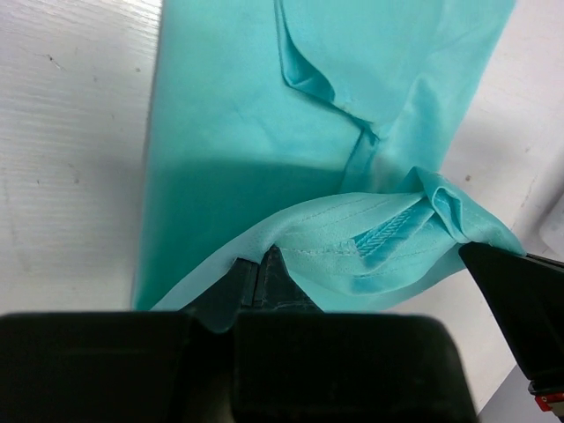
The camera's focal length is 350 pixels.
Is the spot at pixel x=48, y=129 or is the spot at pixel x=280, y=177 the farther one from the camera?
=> the spot at pixel x=280, y=177
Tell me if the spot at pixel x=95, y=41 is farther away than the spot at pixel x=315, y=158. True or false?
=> false
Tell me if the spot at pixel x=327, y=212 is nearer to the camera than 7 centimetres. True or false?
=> false
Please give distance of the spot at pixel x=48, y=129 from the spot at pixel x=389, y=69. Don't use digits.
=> twenty centimetres
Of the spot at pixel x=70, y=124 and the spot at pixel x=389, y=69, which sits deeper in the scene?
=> the spot at pixel x=389, y=69
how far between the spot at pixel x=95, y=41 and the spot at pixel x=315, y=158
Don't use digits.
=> fourteen centimetres
